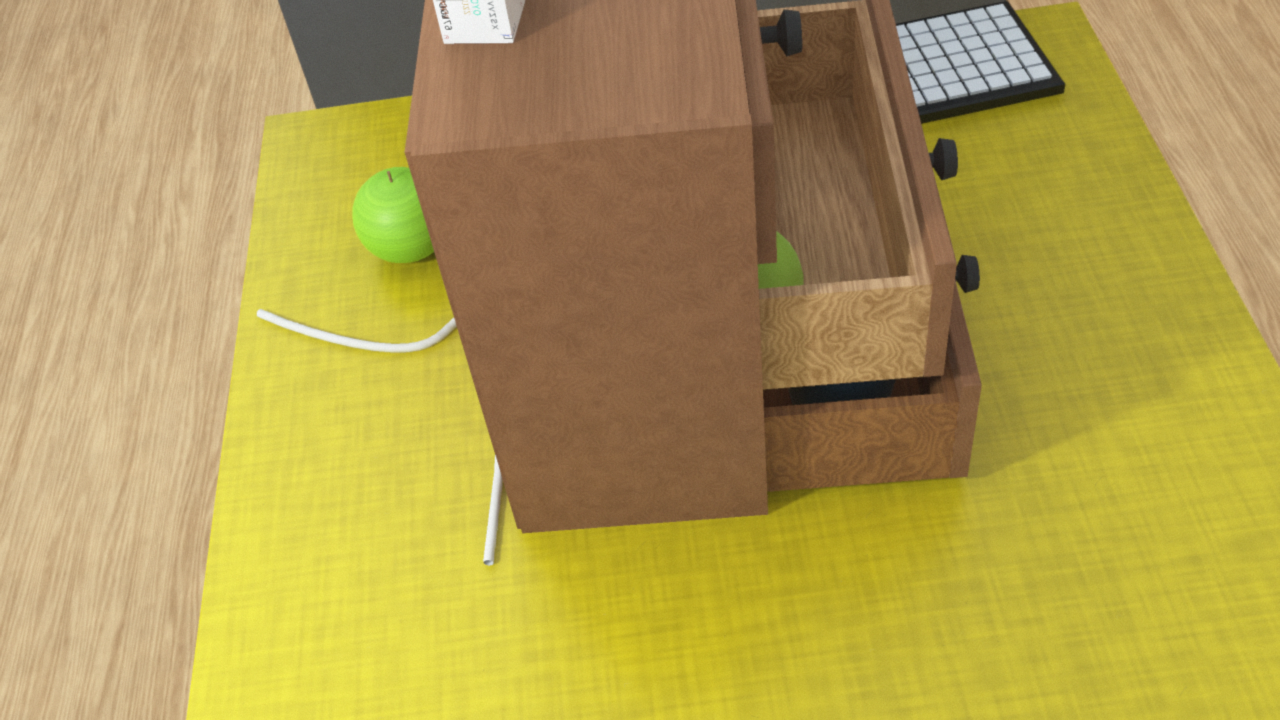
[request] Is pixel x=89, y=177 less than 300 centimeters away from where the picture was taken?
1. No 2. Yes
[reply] 2
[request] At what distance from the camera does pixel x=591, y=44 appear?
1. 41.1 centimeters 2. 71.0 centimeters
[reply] 2
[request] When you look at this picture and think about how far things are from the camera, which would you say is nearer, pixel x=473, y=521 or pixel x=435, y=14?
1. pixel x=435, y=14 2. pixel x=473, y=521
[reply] 1
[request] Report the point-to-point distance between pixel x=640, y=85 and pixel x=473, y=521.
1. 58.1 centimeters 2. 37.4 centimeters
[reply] 2
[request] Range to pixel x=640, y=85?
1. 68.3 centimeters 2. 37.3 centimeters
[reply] 1
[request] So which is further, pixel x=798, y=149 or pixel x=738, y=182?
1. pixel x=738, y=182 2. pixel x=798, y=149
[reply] 2
